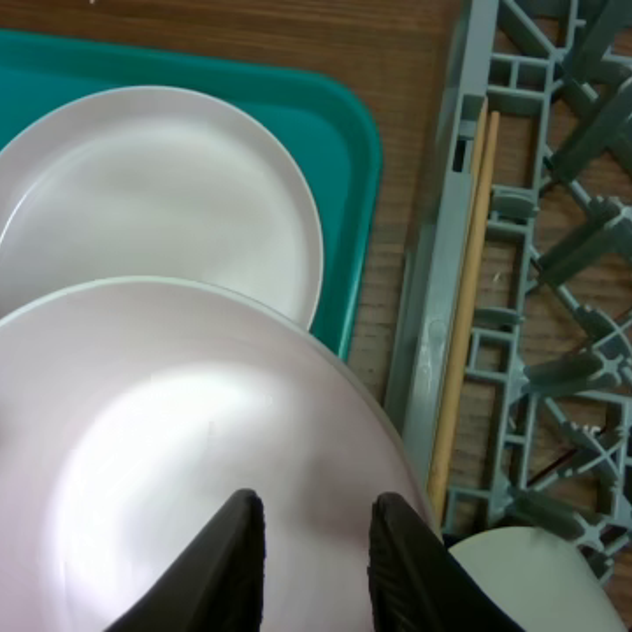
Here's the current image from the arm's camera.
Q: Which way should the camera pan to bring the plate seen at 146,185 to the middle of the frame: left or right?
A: left
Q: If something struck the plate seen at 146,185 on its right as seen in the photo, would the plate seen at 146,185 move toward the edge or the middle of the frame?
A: the edge
